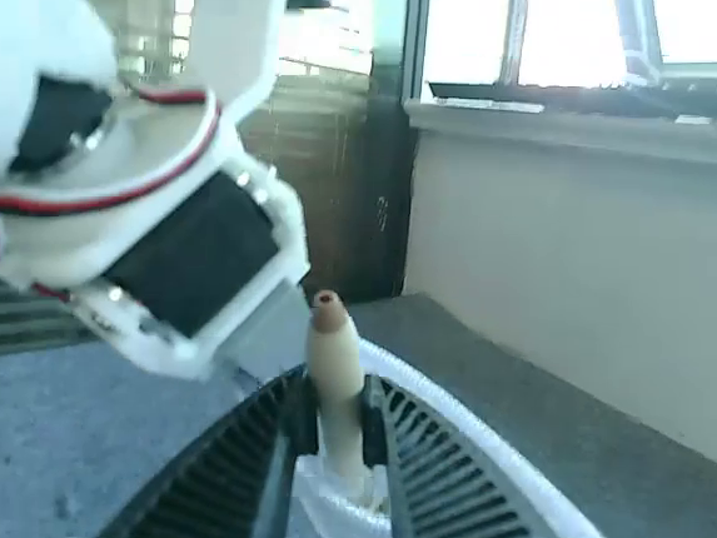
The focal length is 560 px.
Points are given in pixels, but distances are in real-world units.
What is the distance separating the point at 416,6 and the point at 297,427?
2.338 feet

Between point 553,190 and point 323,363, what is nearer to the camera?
point 323,363

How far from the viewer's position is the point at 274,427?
0.106m

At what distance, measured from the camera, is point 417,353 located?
61.6cm

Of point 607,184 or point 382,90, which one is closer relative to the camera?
point 607,184

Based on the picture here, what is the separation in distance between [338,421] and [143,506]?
0.164 ft

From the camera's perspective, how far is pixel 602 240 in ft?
1.728

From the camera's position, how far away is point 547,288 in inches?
23.16

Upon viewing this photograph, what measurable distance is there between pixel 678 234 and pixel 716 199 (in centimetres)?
4.1

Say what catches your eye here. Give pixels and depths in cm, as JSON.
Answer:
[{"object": "cream pen", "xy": [335, 363], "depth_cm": 11.8}]

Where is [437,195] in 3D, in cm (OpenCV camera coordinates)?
(10.2, -9.5, 72.8)

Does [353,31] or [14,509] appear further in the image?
[353,31]

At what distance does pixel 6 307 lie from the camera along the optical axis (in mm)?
590

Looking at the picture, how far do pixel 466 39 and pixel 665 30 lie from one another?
1.248ft

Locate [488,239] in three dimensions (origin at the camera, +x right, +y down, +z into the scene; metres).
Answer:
(0.153, -0.034, 0.657)

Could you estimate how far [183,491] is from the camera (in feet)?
0.287

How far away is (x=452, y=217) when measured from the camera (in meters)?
0.707

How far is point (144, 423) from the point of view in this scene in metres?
0.456
